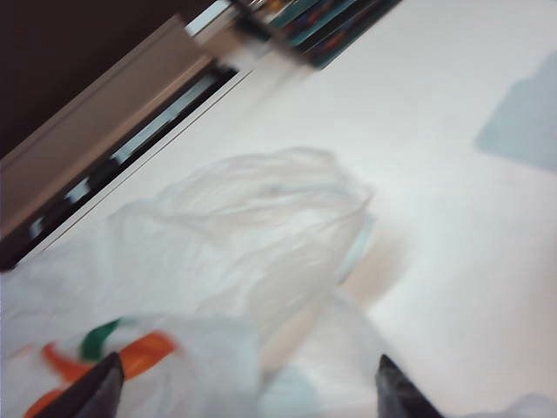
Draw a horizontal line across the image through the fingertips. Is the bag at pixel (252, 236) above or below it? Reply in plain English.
In the image, the bag at pixel (252, 236) is above the fingertips.
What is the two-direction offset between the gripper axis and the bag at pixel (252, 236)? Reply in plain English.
You'd move 1.7 cm left and 8.1 cm down.
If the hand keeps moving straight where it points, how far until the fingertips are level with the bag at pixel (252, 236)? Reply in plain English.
Roughly 18.3 cm.
